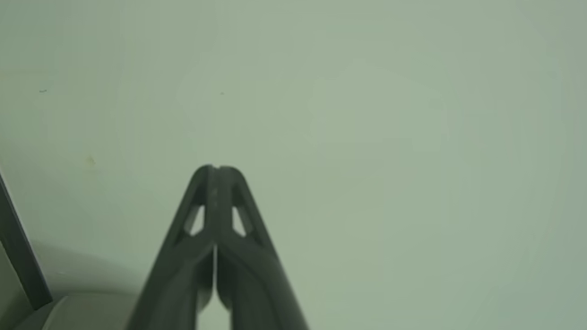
Prompt: Where along the depth axis is the spot at pixel (563, 245), counting from the camera?
Response: approximately 73.6 cm

Prompt: Could you tell me how far apart the spot at pixel (522, 161) and the spot at pixel (29, 156) really are?
Response: approximately 73.0 cm

Prompt: Give me the depth of the spot at pixel (216, 149).
Response: approximately 63.2 cm

